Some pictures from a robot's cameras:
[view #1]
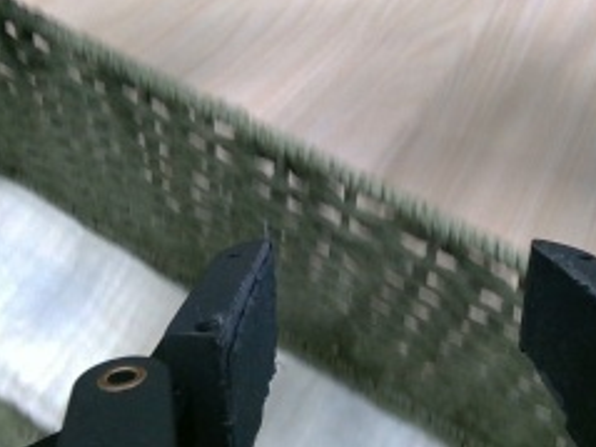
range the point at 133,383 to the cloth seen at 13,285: 21.5 cm
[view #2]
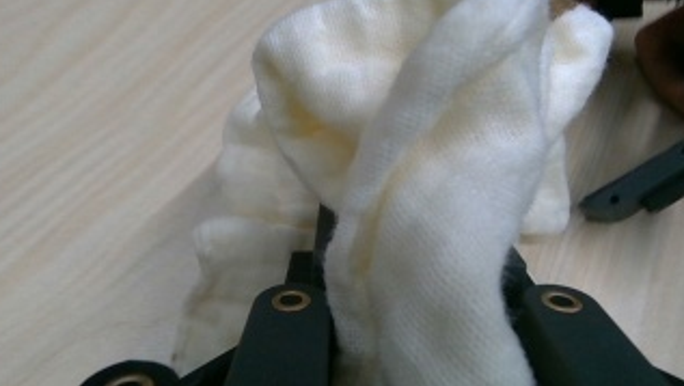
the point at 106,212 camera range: 16.0 cm
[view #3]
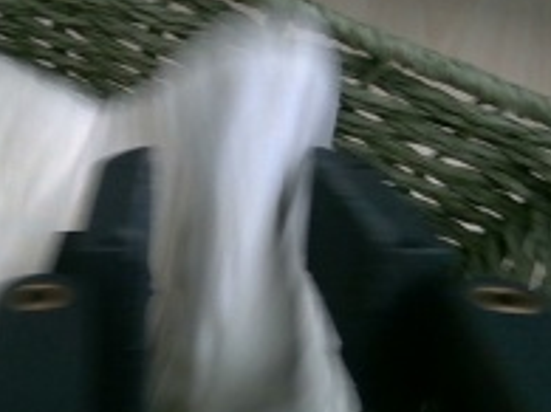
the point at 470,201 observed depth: 17.8 cm
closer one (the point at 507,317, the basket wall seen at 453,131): the point at 507,317
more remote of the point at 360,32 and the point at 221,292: the point at 360,32
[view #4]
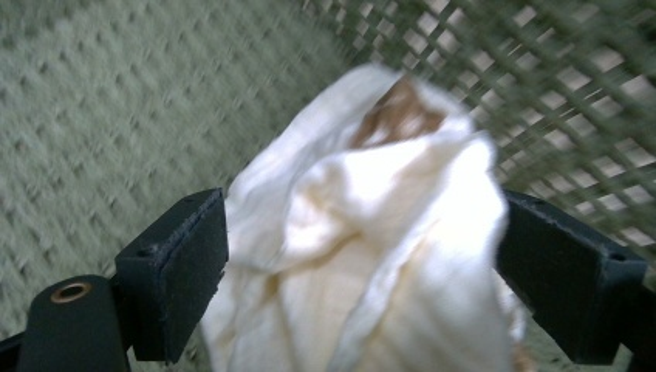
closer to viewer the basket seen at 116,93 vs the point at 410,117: the point at 410,117
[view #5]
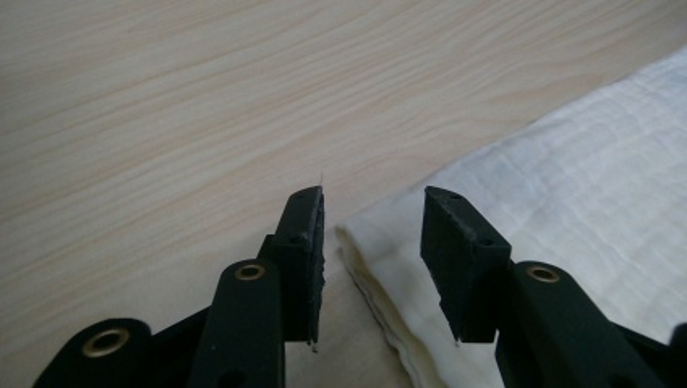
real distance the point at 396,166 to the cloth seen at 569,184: 7.4 cm
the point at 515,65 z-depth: 19.1 cm
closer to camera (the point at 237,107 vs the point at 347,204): the point at 347,204
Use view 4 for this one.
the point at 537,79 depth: 10.2 cm
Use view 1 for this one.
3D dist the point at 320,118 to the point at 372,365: 17.5 cm
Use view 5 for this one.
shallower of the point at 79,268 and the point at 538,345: the point at 538,345
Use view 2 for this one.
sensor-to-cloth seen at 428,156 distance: 7.0 cm
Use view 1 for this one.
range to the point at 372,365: 21.5 cm
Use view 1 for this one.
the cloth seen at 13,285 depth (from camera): 25.3 cm
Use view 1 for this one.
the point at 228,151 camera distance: 17.8 cm
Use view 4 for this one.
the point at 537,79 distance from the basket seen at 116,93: 18.2 cm
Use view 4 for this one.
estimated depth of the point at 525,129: 11.8 cm
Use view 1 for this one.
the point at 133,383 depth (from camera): 6.7 cm
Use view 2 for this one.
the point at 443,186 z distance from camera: 6.8 cm
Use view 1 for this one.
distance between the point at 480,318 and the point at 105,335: 16.2 cm
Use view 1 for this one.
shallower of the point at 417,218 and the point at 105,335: the point at 417,218
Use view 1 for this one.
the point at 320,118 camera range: 33.9 cm
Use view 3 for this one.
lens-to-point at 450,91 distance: 15.5 cm
